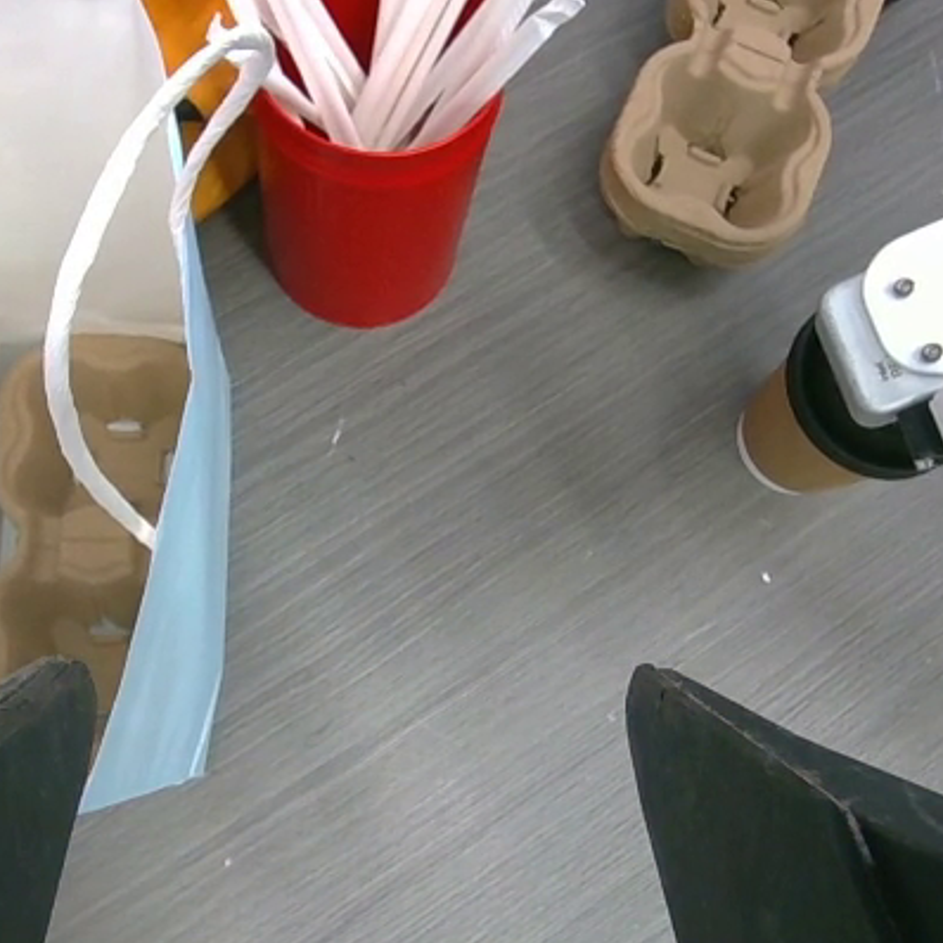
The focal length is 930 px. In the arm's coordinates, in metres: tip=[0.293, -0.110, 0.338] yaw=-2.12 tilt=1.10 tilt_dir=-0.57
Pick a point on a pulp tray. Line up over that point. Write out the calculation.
Pulp tray: pixel (69, 534)
Going straight down, the gripper lands at: (336, 741)
Error right in the image ≈ -0.123 m
Error up in the image ≈ 0.092 m
Image right, in the arm's axes = (cos(yaw), sin(yaw)) = (cos(-2.12), sin(-2.12)) = (-0.522, -0.853)
Image up, in the arm's axes = (-sin(yaw), cos(yaw)) = (0.853, -0.522)
Move = error right * image right + error up * image up = -0.123 * (-0.522, -0.853) + 0.092 * (0.853, -0.522) = (0.143, 0.057) m
Goal = tip + move = (0.293, -0.110) + (0.143, 0.057) = (0.436, -0.053) m
Length of the move = sqrt(0.143^2 + 0.057^2) = 0.154 m
Lined up already (within 0.02 m)? 0.154 >= 0.02, so no
